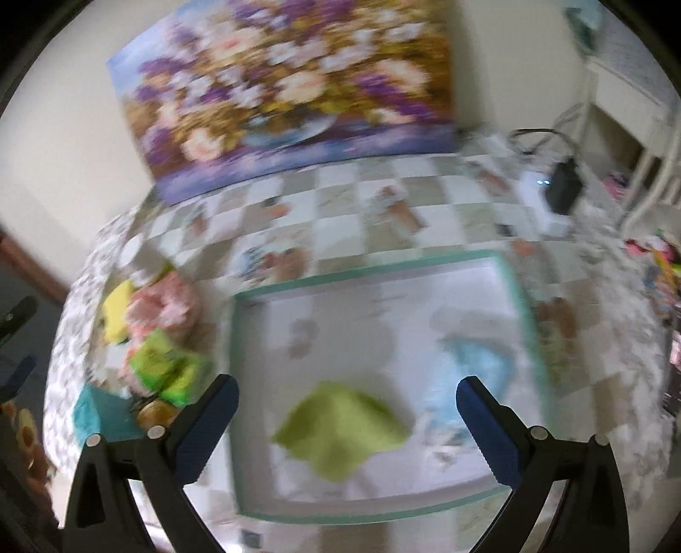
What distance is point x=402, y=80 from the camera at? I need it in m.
0.290 m

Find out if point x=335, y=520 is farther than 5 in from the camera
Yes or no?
Yes

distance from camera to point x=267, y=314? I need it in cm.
28.1 cm

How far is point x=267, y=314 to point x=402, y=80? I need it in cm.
39.3 cm

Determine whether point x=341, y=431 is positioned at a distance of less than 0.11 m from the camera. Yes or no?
No

